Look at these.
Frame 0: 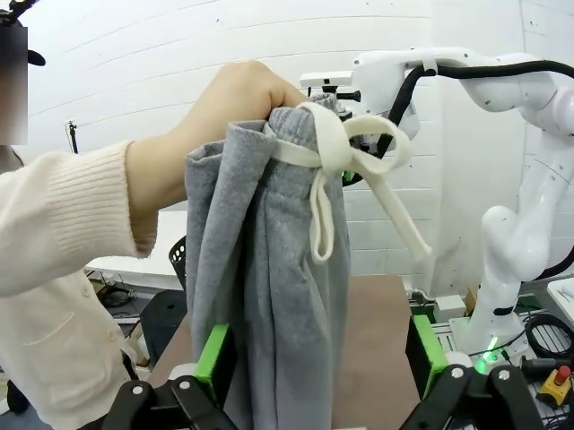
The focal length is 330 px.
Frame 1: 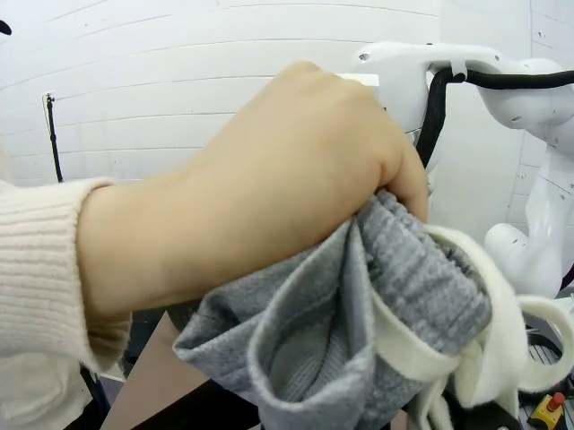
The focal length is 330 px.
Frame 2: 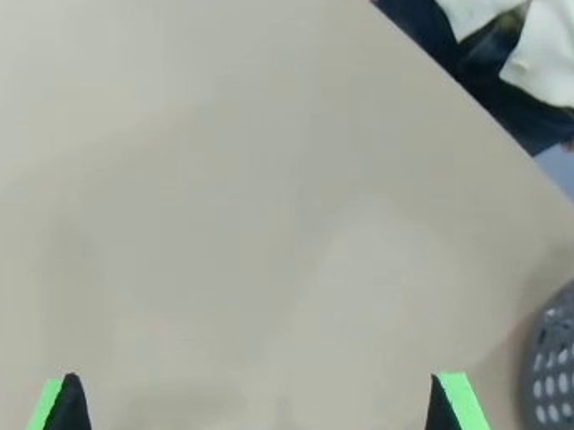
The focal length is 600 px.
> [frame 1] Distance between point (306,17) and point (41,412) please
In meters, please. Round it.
~1.8 metres
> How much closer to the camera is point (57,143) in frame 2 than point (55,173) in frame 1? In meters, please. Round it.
1.4 metres
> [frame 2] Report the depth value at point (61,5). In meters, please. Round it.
~0.5 metres
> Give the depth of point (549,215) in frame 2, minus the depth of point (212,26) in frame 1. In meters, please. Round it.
-0.9 metres
